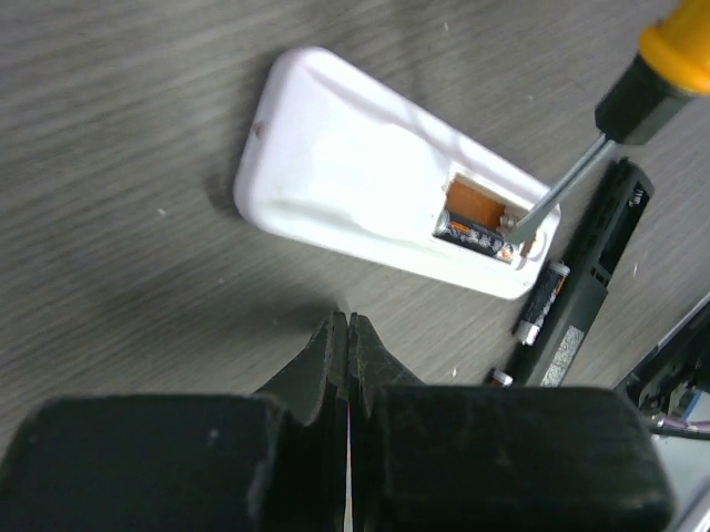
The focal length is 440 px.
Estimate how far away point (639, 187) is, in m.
0.225
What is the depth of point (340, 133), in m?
0.112
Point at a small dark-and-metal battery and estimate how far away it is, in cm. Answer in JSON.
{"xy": [550, 282], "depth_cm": 21.3}
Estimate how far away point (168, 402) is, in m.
0.034
